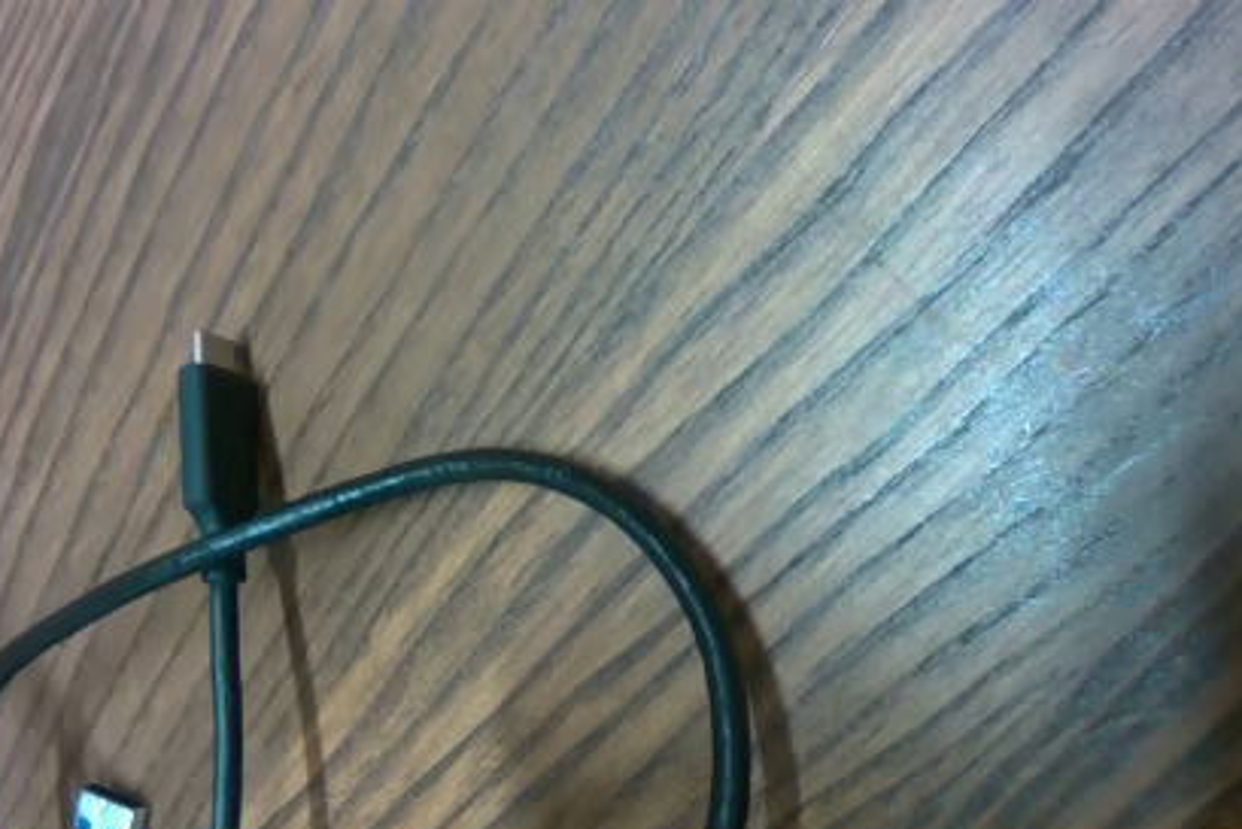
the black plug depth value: 159mm.
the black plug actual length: 32mm.
